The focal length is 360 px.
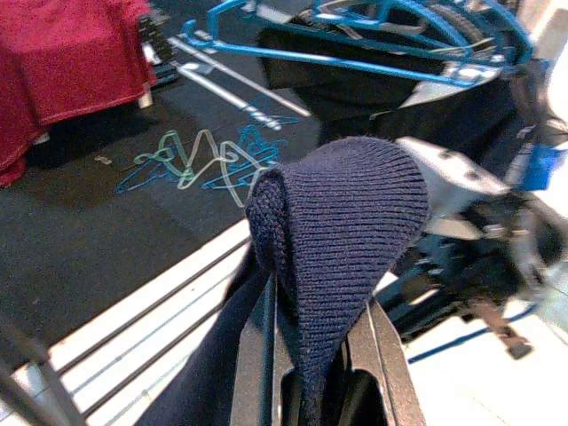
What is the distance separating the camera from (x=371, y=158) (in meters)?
0.087

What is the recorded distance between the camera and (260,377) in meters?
0.061

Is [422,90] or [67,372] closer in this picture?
[422,90]

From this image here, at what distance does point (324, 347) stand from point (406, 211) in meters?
0.033

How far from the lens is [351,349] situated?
66 mm

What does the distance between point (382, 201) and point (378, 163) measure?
1.2cm

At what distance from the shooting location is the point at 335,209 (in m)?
0.074

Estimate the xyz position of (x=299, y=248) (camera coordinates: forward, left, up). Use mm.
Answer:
(71, -3, -8)

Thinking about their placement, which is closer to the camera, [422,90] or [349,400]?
[349,400]

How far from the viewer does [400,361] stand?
0.218 ft

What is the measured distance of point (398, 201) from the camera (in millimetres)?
78

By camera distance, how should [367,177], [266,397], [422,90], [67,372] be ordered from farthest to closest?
[67,372] > [422,90] > [367,177] > [266,397]

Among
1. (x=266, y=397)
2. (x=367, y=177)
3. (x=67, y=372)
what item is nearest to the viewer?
(x=266, y=397)

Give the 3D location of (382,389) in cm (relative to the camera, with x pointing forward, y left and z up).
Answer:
(6.1, -1.6, -3.0)

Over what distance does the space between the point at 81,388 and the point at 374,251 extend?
97.7cm

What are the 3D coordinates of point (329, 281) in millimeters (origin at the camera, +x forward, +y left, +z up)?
(69, -8, -14)

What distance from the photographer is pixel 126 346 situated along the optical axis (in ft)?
2.934

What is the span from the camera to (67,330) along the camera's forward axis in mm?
906

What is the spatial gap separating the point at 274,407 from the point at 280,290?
23 mm

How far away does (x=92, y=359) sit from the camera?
865 mm

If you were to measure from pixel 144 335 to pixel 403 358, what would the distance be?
0.978 m

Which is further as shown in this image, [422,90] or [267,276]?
[422,90]
